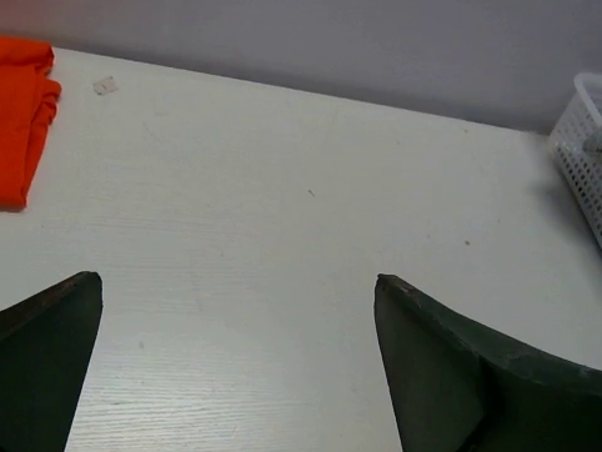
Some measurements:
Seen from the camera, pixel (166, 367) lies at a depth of 40.7cm.
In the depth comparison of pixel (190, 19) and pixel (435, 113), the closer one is pixel (190, 19).
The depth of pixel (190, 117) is 56.3cm.
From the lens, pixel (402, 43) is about 63.6cm away.
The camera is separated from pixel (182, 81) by 58.9cm.
